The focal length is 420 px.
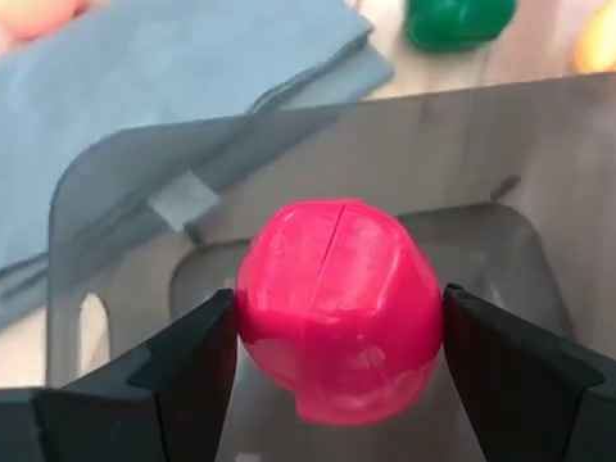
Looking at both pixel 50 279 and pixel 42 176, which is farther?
pixel 42 176

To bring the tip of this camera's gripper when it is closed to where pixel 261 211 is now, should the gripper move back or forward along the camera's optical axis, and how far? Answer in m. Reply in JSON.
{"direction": "forward", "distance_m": 0.082}

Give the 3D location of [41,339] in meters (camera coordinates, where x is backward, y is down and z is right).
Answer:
(-0.172, 0.046, -0.113)

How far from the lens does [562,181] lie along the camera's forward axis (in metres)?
0.176

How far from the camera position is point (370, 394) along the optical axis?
0.091 metres

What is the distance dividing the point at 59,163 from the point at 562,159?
0.216 metres

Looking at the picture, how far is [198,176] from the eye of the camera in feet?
0.632

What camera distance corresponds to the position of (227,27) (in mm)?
220

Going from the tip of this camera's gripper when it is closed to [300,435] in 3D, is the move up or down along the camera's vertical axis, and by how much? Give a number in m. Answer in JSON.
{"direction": "down", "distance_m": 0.062}

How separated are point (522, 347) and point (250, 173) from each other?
0.481 feet

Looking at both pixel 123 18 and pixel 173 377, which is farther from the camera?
pixel 123 18

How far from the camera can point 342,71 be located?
0.222m

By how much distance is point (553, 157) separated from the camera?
0.170 metres

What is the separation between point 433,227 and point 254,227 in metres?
0.085

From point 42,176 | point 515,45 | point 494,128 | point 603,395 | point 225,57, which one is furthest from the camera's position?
point 515,45

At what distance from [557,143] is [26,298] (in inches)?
8.79

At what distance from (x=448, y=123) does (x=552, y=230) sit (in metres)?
0.087

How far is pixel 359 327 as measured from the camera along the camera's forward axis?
0.082 meters

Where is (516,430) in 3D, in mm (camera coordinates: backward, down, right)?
(-74, 36, 37)

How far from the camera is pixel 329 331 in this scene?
0.082 metres

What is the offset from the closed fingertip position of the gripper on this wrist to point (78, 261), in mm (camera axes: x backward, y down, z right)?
(-3, -12, -71)

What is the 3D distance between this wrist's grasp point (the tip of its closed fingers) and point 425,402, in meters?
0.090

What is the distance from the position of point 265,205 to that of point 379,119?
0.072 meters

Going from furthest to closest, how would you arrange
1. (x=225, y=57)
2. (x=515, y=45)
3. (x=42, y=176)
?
(x=515, y=45), (x=225, y=57), (x=42, y=176)

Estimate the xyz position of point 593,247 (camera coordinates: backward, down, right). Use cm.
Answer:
(-17.3, 0.7, 11.8)

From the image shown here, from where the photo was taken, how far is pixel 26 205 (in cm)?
17.8

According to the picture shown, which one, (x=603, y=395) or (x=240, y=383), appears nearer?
(x=603, y=395)
